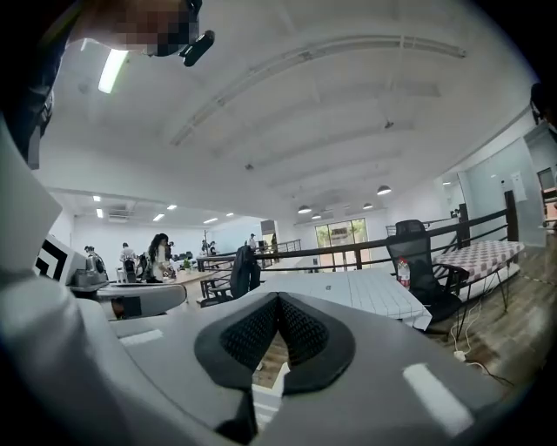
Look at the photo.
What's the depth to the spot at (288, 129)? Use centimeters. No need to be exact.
262 centimeters
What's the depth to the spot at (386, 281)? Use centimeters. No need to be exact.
77 centimeters
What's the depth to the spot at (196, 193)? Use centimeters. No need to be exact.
261 centimeters
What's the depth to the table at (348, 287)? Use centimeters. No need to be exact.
88 centimeters
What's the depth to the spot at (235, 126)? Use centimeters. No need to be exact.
226 centimeters
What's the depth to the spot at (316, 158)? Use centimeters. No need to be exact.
383 centimeters
